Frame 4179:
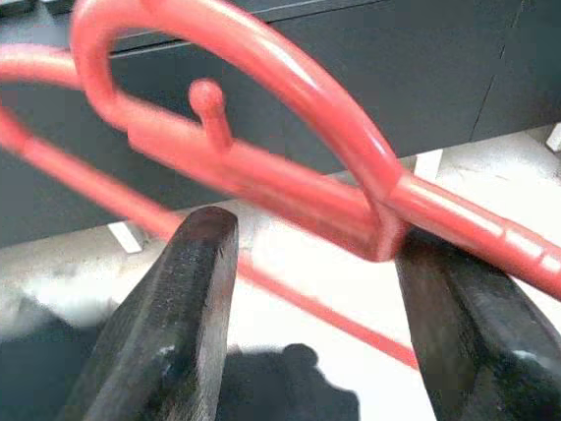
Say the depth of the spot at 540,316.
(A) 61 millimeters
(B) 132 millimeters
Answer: A
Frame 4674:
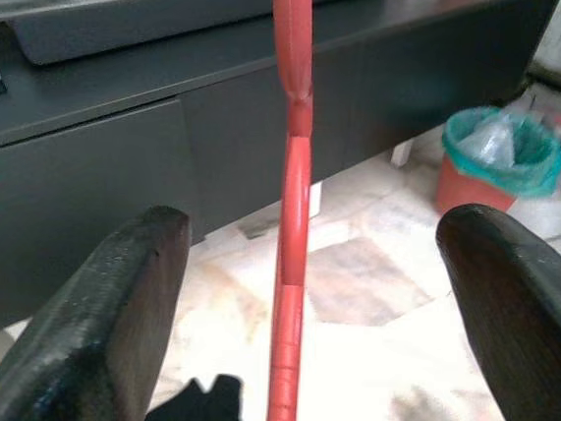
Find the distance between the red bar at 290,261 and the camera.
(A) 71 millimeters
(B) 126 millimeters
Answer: B
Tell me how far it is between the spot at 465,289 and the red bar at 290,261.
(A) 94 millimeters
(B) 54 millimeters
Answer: B
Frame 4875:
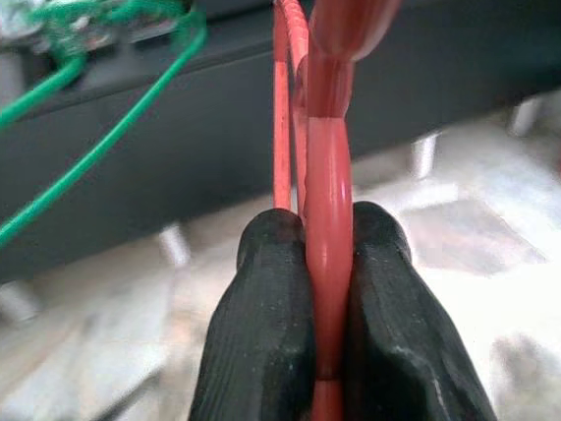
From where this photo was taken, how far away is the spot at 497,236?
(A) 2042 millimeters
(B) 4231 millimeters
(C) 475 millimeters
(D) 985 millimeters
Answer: D
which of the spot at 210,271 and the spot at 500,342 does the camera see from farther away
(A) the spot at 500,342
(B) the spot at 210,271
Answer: B
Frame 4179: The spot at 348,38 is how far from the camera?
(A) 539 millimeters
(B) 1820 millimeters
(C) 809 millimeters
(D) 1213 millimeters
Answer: A
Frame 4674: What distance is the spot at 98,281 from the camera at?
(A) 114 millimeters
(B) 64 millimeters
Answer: B
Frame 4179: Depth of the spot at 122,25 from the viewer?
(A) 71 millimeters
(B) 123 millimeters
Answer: A
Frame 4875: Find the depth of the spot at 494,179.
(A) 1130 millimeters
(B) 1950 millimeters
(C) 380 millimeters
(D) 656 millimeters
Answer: A
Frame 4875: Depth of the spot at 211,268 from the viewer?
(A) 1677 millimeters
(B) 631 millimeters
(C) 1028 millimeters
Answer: C
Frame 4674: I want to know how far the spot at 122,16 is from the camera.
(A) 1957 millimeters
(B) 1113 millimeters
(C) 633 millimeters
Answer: C
